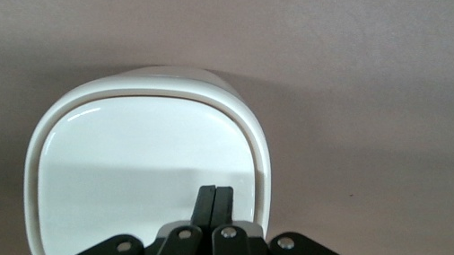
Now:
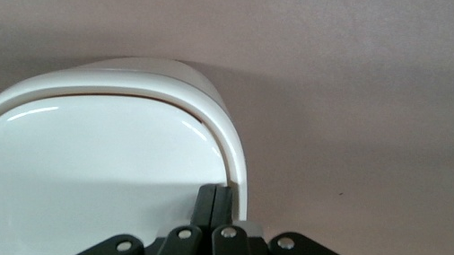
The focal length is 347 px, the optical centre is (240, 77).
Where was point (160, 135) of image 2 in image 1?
[200, 131]
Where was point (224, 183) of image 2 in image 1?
[251, 177]
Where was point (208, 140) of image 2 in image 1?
[239, 136]
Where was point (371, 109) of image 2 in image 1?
[379, 116]
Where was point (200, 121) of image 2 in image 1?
[232, 119]
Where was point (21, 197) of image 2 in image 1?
[82, 182]
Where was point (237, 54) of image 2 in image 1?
[257, 64]
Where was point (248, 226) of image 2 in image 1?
on the gripper
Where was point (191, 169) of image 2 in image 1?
[225, 161]
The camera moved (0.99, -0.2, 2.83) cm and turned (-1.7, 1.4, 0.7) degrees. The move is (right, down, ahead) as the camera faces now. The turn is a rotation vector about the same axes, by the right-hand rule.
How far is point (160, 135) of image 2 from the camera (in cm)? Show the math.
Same point in image 1: (200, 131)
Lens distortion: small
Corrected for the turn = (200, 131) rotated by (1.7, -1.4, -0.7) degrees = (192, 121)
Parallax in x = 192 - 160 = 32 px
Pixels from centre = 192 - 240 = -48 px
Depth = (focal length * move right - pixels from centre * move ahead) / parallax = (347 * 0.99 - (-48) * 2.83) / 32 = (343.53 - (-135.84)) / 32 = 479.37 / 32 = 15.0 cm
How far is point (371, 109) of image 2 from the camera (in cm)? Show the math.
Same point in image 1: (379, 116)
Lens distortion: small
Corrected for the turn = (379, 116) rotated by (1.7, -1.4, -0.7) degrees = (369, 104)
Parallax in y = 104 - 109 = -5 px, too small to triangulate
Depth by eye: about 30.3 cm
